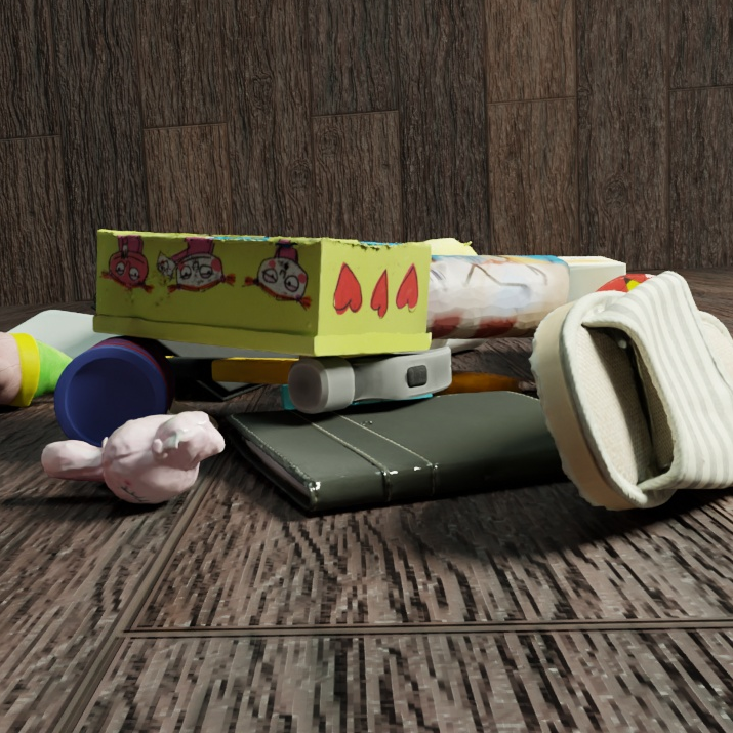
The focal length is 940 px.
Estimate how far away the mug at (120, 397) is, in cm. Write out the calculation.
Edge pixels: (56, 416), (168, 361)
Actual size: about 8.7 cm
Size in pixels = sqrt((168 - 56)^2 + (416 - 361)^2) = 125 px
Depth = focal length * actual size / size in pixels = 940 * 8.7 / 125 = 65.4 cm
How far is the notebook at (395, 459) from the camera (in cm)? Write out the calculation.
Edge pixels: (245, 457), (549, 431)
Actual size: about 18.3 cm
Size in pixels = sqrt((549 - 245)^2 + (457 - 431)^2) = 305 px
Depth = focal length * actual size / size in pixels = 940 * 18.3 / 305 = 56.4 cm
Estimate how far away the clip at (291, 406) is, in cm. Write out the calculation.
Edge pixels: (279, 396), (433, 396)
Actual size: about 12.8 cm
Size in pixels = 433 - 279 = 154 px
Depth = focal length * actual size / size in pixels = 940 * 12.8 / 154 = 78.1 cm
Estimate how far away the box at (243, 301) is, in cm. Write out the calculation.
Edge pixels: (96, 290), (428, 301)
Actual size: about 22.8 cm
Size in pixels = sqrt((428 - 96)^2 + (301 - 290)^2) = 332 px
Depth = focal length * actual size / size in pixels = 940 * 22.8 / 332 = 64.6 cm
